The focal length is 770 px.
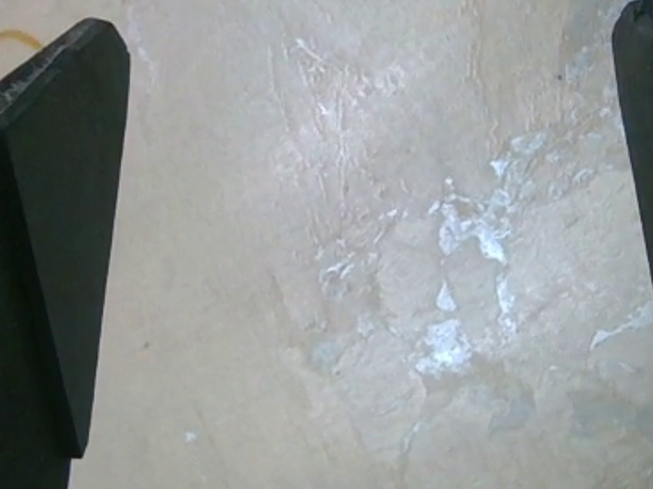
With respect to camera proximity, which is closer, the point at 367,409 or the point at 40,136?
the point at 40,136

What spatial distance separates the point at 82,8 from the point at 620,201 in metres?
0.23

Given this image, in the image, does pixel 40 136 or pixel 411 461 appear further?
pixel 411 461

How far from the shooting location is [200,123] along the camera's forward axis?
11.55 inches

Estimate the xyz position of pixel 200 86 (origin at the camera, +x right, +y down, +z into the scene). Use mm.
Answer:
(-48, -61, 295)

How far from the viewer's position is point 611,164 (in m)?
0.23

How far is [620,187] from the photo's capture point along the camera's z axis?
23.3 centimetres

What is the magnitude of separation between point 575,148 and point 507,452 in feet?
0.32

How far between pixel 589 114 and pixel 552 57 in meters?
0.02

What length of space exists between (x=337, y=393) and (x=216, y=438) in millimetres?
48

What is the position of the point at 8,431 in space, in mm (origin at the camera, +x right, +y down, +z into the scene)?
(-39, 23, 98)

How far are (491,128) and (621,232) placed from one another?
53 millimetres

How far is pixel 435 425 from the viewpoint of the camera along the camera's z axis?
0.25 m

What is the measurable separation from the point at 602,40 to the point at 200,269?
16.0cm

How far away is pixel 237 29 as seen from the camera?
11.49 inches

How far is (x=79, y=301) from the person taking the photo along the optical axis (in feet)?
0.38

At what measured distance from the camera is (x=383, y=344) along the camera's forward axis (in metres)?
0.26

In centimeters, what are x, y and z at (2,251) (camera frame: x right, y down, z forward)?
(-3.9, 0.1, 9.5)

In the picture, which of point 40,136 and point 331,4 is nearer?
point 40,136

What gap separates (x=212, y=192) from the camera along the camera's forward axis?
0.29 metres

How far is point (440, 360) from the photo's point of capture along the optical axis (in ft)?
0.81
